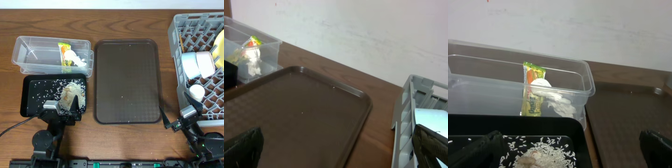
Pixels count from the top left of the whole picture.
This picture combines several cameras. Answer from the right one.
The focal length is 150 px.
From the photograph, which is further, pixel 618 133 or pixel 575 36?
pixel 575 36

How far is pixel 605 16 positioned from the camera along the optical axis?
53.0 centimetres

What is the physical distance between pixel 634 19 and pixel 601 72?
0.743ft

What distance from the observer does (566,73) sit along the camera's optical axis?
370 millimetres

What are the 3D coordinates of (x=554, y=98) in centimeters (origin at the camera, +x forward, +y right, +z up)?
(26.3, -0.9, -2.4)

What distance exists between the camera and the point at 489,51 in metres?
0.35

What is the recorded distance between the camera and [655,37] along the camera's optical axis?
573 millimetres

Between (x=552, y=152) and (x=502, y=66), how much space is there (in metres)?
0.23

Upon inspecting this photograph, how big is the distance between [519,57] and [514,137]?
176mm

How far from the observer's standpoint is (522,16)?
20.64 inches

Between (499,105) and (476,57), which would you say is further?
(476,57)

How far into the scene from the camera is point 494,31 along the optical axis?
54.6 centimetres

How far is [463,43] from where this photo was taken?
1.125 ft

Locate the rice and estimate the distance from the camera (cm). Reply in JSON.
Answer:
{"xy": [546, 152], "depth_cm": 25.6}

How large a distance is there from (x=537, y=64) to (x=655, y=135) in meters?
0.31

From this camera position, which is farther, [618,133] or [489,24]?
[489,24]

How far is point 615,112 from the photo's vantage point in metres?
0.37

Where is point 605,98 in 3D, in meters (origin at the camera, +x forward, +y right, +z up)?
(0.413, 0.128, -0.039)
